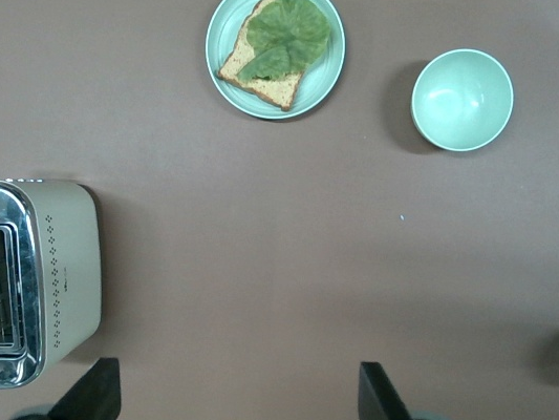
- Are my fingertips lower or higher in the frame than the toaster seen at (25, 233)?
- Lower
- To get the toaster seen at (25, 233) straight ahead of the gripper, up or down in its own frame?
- Up
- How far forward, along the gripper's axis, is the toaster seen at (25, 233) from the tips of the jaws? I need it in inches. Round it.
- Roughly 12 inches
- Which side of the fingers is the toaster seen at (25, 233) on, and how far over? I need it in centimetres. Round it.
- Left: 26 centimetres
